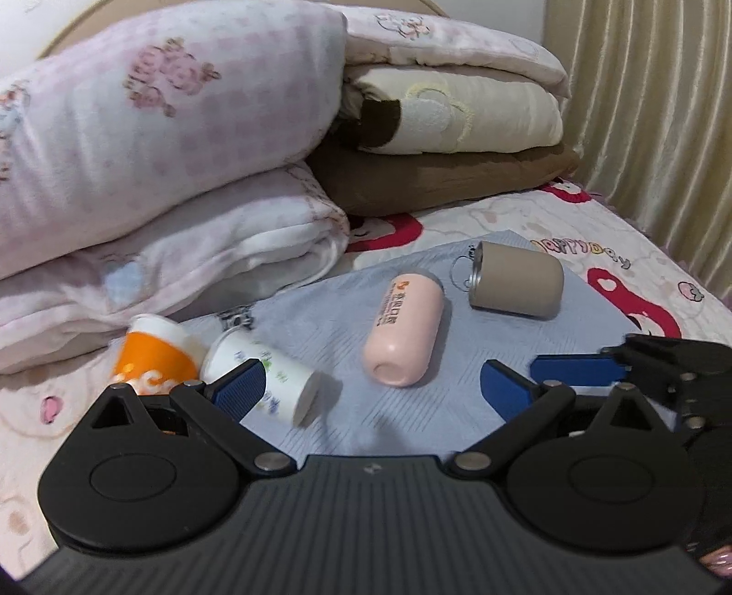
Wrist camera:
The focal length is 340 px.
the spot at pixel (412, 26) vs the spot at pixel (287, 329) farther ... the spot at pixel (412, 26)
the spot at pixel (183, 406) distance to camera ... 7.7 cm
the spot at pixel (211, 56) camera depth ... 22.4 cm
